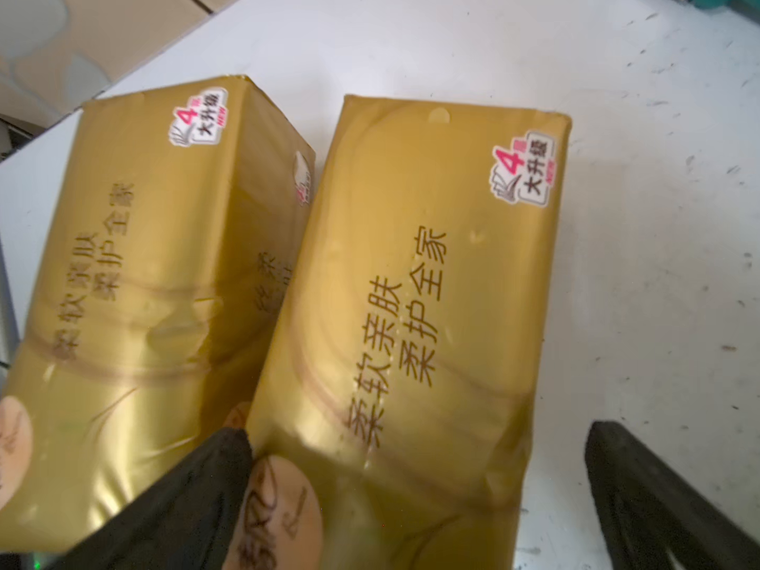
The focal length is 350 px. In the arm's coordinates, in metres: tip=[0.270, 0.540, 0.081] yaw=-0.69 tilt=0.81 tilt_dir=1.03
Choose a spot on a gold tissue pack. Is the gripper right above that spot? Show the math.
Gold tissue pack: at (176, 235)
Going straight down, the gripper lands at: (432, 422)
Offset right in the picture ≈ -0.081 m
Offset up in the picture ≈ 0.059 m
Picture right, in the arm's axes = (cos(yaw), sin(yaw)) = (cos(-0.69), sin(-0.69)) = (0.771, -0.637)
Picture up, in the arm's axes = (-sin(yaw), cos(yaw)) = (0.637, 0.771)
Move = offset right · picture right + offset up · picture up = -0.081 · (0.771, -0.637) + 0.059 · (0.637, 0.771) = (-0.025, 0.097) m
New position = tip + move = (0.270, 0.540) + (-0.025, 0.097) = (0.245, 0.637) m
Length of the move = √((-0.025)² + 0.097²) = 0.100 m
Lined up (within 0.02 m)? 0.100 ≥ 0.02, so no
